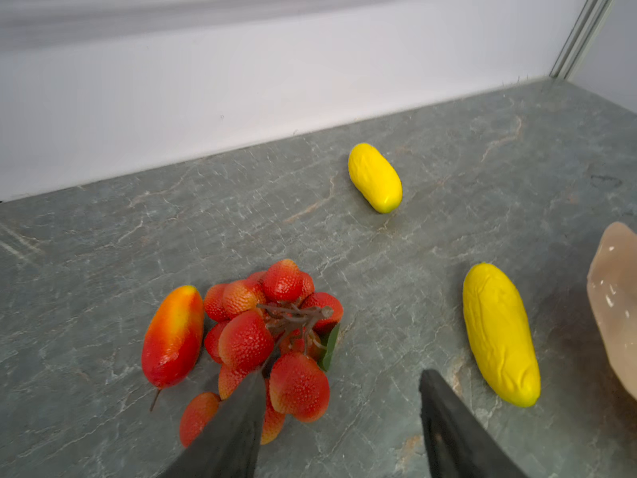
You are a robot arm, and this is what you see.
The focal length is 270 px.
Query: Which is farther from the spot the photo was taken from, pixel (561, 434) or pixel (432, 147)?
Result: Pixel (432, 147)
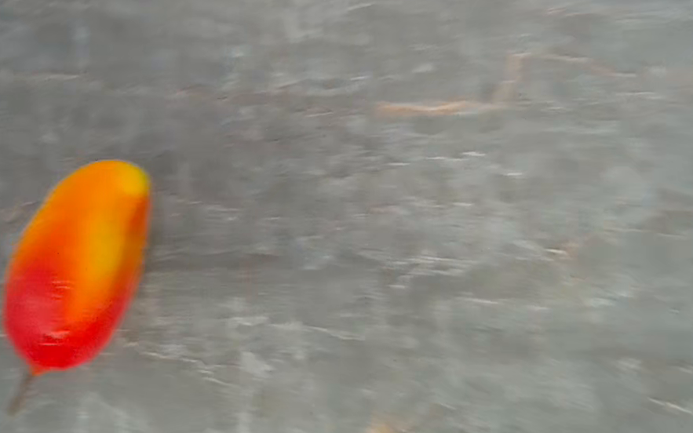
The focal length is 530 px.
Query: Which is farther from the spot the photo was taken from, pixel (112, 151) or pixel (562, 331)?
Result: Pixel (562, 331)
